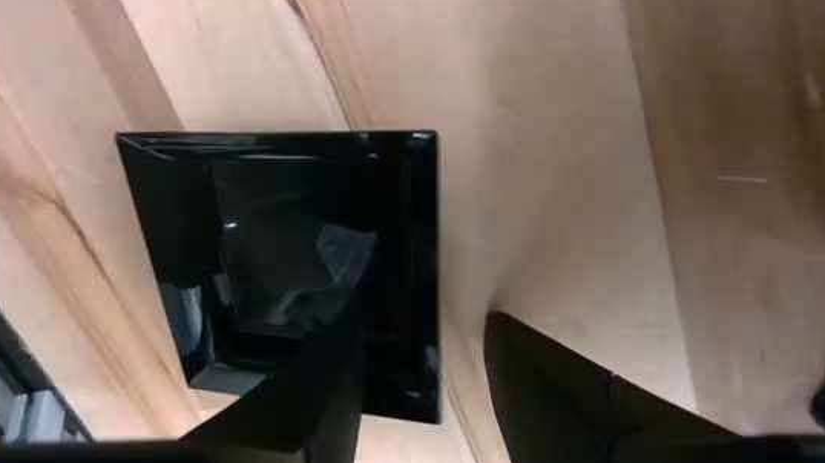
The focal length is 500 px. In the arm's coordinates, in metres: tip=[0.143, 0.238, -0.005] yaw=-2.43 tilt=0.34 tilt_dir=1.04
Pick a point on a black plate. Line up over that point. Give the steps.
Black plate: pixel (284, 215)
Going straight down, the gripper lands at: (430, 330)
Error right in the image ≈ -0.032 m
Error up in the image ≈ 0.025 m
Image right, in the arm's axes = (cos(yaw), sin(yaw)) = (cos(-2.43), sin(-2.43)) = (-0.757, -0.653)
Image up, in the arm's axes = (-sin(yaw), cos(yaw)) = (0.653, -0.757)
Move = error right × image right + error up × image up = -0.032 × (-0.757, -0.653) + 0.025 × (0.653, -0.757) = (0.041, 0.002) m
Goal = tip + move = (0.143, 0.238) + (0.041, 0.002) = (0.184, 0.240) m
Distance to move = √(0.041² + 0.002²) = 0.041 m
Lined up to begin with (within 0.02 m)? 0.041 ≥ 0.02, so no
